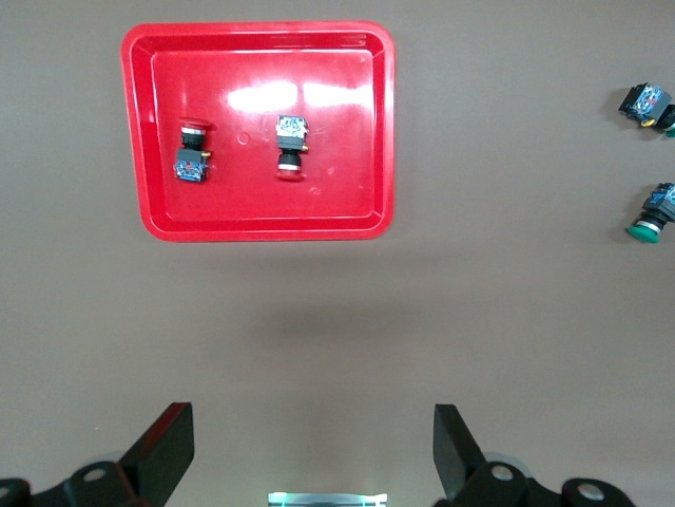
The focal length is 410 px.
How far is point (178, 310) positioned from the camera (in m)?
0.592

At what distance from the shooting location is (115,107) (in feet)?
1.735

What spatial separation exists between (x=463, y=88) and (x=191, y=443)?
520 millimetres

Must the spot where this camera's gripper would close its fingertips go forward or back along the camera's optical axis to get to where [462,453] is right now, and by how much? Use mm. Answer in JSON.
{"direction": "back", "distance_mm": 48}

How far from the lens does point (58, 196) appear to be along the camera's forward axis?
1.818ft

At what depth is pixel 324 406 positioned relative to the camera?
63.0 centimetres

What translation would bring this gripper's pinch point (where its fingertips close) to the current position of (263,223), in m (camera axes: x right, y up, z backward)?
(-0.096, 0.110, -0.394)

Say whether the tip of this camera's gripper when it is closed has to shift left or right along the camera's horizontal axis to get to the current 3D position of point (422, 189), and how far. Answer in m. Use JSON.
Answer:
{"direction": "right", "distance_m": 0.121}

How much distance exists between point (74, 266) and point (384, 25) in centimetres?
53.4

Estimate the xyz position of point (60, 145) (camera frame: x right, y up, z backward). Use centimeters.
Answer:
(-37.3, 15.0, -53.9)

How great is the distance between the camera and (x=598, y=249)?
0.576 metres

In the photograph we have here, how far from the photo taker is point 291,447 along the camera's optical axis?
0.646 metres

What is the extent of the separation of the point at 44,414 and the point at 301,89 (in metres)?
0.625

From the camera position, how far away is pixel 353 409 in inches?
24.86

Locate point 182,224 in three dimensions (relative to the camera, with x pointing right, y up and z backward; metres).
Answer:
(-0.215, 0.046, -0.557)

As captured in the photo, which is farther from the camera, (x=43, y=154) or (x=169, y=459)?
(x=43, y=154)

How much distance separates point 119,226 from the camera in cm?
56.4

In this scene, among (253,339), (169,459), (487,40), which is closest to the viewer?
(169,459)

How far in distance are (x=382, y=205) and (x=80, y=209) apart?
1.356ft

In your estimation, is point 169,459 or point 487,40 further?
point 487,40

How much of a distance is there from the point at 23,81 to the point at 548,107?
26.80 inches

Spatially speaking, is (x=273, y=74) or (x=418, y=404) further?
(x=418, y=404)

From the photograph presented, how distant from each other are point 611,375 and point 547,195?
0.992 ft

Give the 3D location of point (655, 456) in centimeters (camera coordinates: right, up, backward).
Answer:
(50.8, -32.0, -65.5)

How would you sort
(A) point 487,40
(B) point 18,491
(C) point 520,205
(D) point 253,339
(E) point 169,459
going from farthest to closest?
(D) point 253,339 → (C) point 520,205 → (A) point 487,40 → (E) point 169,459 → (B) point 18,491

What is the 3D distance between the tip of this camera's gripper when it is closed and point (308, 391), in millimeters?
482

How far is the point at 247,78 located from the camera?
52.3 centimetres
